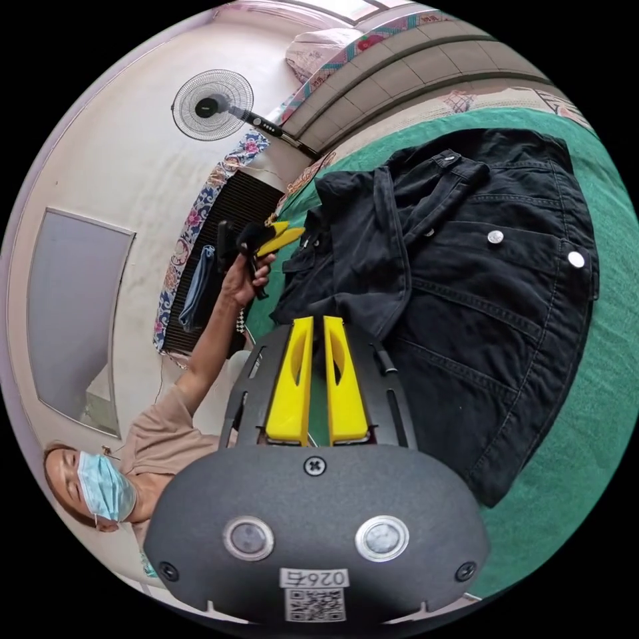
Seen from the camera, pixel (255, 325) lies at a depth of 4 feet.
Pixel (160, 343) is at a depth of 6 feet.
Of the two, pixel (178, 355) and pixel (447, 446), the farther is pixel (178, 355).
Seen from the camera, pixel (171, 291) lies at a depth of 6 feet.
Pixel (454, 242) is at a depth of 1 foot.
